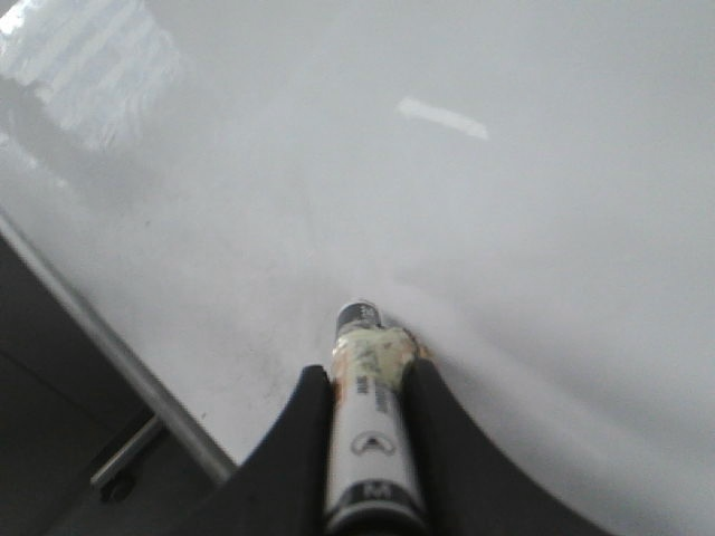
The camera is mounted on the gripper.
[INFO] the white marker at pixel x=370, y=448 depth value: 7.8 cm.
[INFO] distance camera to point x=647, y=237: 16.2 cm.
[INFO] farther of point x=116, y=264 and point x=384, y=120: Point x=116, y=264.
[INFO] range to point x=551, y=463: 19.0 cm.
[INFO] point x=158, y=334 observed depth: 35.4 cm.
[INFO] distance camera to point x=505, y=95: 18.4 cm.
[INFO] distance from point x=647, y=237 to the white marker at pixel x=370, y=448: 12.2 cm.
